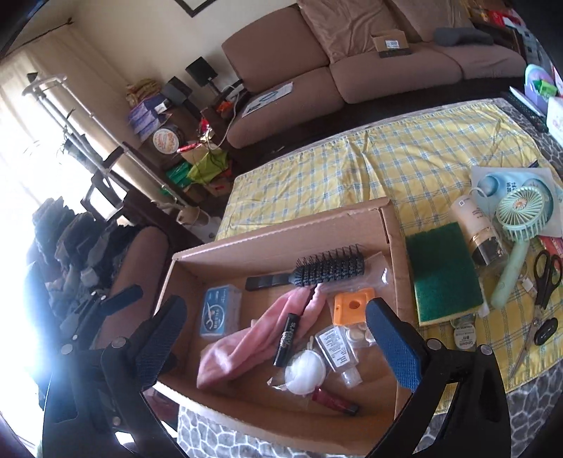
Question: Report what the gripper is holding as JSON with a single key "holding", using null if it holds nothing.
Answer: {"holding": null}

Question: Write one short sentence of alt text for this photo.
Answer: A gripper hovers over an open cardboard box of small household items on a table in a living room.

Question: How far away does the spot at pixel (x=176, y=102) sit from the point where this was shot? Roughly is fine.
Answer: 1353 mm

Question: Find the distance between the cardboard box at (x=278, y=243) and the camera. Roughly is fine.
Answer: 280 mm

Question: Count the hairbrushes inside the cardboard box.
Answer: One hairbrush

